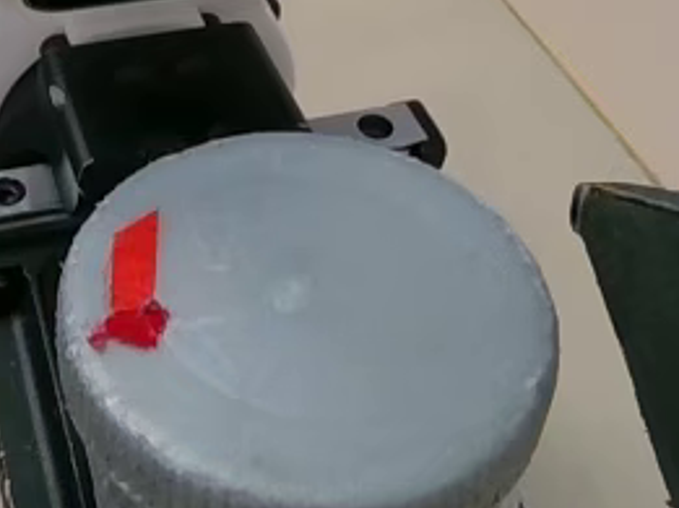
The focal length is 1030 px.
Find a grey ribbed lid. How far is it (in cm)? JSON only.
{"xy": [339, 399], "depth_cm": 9.0}
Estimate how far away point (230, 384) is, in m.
0.090
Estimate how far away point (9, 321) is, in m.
0.138
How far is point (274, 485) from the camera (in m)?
0.082
